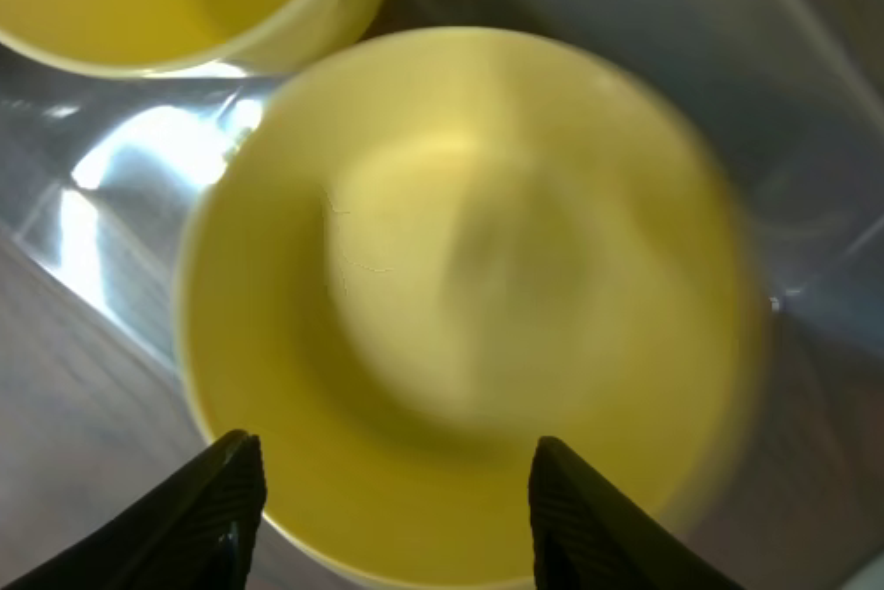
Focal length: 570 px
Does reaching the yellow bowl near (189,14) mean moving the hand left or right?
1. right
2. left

2.

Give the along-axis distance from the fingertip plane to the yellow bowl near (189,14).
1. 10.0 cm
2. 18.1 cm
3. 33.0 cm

1.

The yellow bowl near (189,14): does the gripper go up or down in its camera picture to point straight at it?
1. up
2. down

1.

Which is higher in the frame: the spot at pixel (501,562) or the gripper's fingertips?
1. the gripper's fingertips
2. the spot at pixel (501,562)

1.

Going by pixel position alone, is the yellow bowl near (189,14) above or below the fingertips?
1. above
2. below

1.

